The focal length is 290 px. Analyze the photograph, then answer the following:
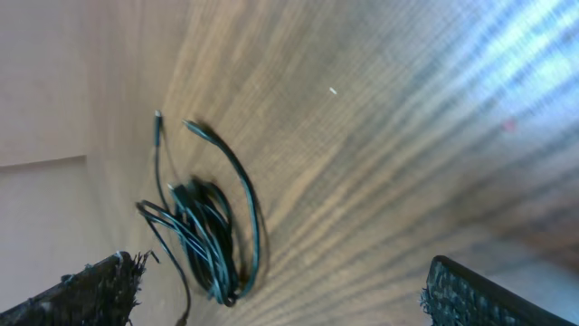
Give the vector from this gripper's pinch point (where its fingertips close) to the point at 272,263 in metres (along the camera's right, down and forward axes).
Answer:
(-0.011, 0.042, 0.125)

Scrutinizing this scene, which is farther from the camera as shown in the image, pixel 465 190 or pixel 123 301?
pixel 465 190

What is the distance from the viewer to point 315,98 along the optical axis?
6.03 inches

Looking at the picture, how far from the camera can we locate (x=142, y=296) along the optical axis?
2.289 ft

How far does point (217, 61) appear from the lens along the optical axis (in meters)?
0.218

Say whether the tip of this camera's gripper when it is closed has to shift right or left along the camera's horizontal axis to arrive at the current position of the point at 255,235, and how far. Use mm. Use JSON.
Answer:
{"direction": "left", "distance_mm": 24}

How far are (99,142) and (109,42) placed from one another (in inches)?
13.91

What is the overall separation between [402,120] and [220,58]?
0.146 m

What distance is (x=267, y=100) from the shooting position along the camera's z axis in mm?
183

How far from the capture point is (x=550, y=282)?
94 mm

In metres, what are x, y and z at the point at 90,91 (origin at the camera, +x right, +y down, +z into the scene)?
(-0.436, -0.156, 0.647)

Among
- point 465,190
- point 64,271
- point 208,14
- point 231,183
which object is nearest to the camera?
point 465,190

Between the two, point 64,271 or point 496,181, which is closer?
point 496,181

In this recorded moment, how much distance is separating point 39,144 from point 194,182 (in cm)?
82.3

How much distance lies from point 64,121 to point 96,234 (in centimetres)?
37.5

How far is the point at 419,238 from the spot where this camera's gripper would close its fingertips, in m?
0.065

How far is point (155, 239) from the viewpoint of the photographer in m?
0.482

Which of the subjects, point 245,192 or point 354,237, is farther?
point 245,192

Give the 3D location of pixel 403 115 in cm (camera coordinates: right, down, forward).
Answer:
(4.7, -1.9, 12.0)

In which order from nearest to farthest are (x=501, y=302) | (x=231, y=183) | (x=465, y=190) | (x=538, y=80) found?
(x=501, y=302), (x=538, y=80), (x=465, y=190), (x=231, y=183)

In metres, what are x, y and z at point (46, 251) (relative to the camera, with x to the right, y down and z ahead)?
(-0.715, 0.267, 0.864)

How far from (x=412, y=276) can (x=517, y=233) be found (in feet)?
0.161

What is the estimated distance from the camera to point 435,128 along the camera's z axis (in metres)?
0.111

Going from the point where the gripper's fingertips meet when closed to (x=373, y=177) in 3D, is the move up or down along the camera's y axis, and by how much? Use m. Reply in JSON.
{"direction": "up", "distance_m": 0.028}

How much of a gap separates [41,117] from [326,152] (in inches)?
34.63

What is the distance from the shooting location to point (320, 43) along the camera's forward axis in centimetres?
14.3

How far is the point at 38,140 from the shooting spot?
2.655 ft
